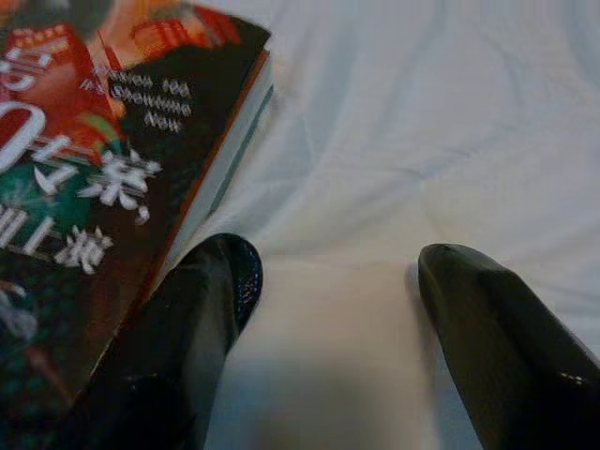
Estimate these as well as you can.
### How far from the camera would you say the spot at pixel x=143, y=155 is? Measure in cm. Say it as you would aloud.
Ten centimetres

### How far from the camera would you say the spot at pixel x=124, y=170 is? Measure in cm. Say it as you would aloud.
Ten centimetres

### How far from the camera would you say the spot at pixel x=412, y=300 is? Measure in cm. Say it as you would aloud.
Eleven centimetres

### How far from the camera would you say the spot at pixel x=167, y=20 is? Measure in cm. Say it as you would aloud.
Thirteen centimetres

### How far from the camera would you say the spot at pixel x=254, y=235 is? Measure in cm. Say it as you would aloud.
Eleven centimetres

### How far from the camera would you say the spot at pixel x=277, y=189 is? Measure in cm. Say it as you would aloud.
Twelve centimetres

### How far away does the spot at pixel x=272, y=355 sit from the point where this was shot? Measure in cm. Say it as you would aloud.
Nine centimetres

